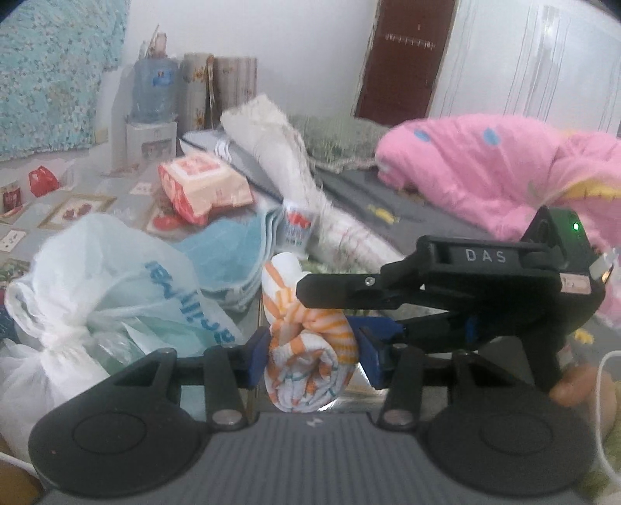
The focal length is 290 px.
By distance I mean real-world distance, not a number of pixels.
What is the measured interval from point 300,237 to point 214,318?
183 mm

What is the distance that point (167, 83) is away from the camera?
4.131ft

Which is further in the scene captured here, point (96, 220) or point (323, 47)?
point (323, 47)

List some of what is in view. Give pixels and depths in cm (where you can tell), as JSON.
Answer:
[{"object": "tied white plastic bag", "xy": [97, 295]}, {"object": "pink quilt", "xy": [484, 171], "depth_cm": 60.0}, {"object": "rolled pale towel", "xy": [287, 163], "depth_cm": 45.0}, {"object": "red-white packet", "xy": [202, 186], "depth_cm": 40.6}]

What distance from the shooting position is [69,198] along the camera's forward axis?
1.343 feet

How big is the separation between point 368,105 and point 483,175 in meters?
2.46

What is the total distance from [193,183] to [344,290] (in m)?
0.35

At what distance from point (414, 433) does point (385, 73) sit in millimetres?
3060

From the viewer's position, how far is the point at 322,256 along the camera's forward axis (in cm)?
37.5

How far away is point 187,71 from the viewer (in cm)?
135.3

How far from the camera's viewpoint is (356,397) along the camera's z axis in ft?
0.78

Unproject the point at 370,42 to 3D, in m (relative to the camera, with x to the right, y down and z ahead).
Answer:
(0.574, -2.275, 2.317)

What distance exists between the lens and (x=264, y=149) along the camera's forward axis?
20.38 inches

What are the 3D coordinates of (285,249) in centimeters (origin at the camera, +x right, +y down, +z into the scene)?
(-3.6, -1.8, 35.5)

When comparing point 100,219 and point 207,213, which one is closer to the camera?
point 100,219

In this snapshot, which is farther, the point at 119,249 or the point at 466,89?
the point at 466,89

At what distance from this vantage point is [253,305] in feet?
1.03

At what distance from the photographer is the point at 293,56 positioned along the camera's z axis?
1869 millimetres
